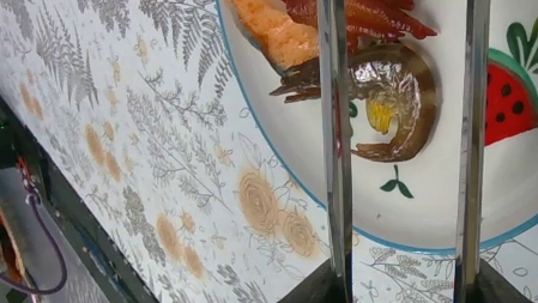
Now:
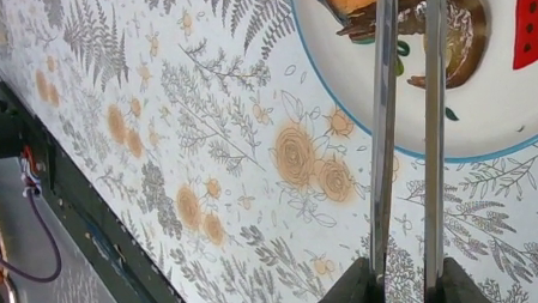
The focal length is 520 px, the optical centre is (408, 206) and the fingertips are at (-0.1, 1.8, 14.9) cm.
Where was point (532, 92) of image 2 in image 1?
[491, 178]
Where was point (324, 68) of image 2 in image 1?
[267, 126]
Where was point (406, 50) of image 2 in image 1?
[354, 111]
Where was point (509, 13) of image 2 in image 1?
[461, 82]
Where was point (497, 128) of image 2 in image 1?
[457, 214]
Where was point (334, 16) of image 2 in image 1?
[273, 69]
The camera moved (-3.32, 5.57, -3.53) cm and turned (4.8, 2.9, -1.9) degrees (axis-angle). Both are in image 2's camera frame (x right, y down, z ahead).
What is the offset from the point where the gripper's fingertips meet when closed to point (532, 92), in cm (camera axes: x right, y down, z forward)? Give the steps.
Match in image 1: (491, 178)
Lens distortion: small
Without the rotation = (491, 178) rotated by (-4.8, -2.9, 1.9) degrees = (464, 224)
Disparity in y = 224 − 92 = 132 px
Pixels from centre = 224 − 206 = 18 px
Depth = (focal length × move down − pixels from centre × move ahead) / disparity = (520 × 5.57 − 18 × (-3.53)) / 132 = (2896.4 − (-63.54)) / 132 = 2959.94 / 132 = 22.4 cm
Right of the camera = (x − centre x) × depth / focal length = (532 − 408) × 22.4 / 520 = 5.3 cm
Down from the camera = (y − centre y) × depth / focal length = (92 − 206) × 22.4 / 520 = -4.9 cm
Offset = (right, down, depth) − fingertips = (5.3, -4.9, 22.4) − (-0.1, 1.8, 14.9) = (5.4, -6.7, 7.5) cm
Would closing now pinch that exact spot? no
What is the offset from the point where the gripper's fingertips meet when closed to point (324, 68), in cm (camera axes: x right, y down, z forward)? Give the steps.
Match in image 1: (267, 126)
Lens distortion: small
Without the rotation = (267, 126) rotated by (-4.8, -2.9, 1.9) degrees = (242, 164)
Disparity in y = 164 − 68 = 96 px
Pixels from centre = 164 − 206 = -42 px
Depth = (focal length × move down − pixels from centre × move ahead) / disparity = (520 × 5.57 − (-42) × (-3.53)) / 96 = (2896.4 − 148.26) / 96 = 2748.14 / 96 = 28.6 cm
Right of the camera = (x − centre x) × depth / focal length = (324 − 408) × 28.6 / 520 = -4.6 cm
Down from the camera = (y − centre y) × depth / focal length = (68 − 206) × 28.6 / 520 = -7.6 cm
Offset = (right, down, depth) − fingertips = (-4.6, -7.6, 28.6) − (-0.1, 1.8, 14.9) = (-4.5, -9.4, 13.7) cm
Would closing now pinch that exact spot? no
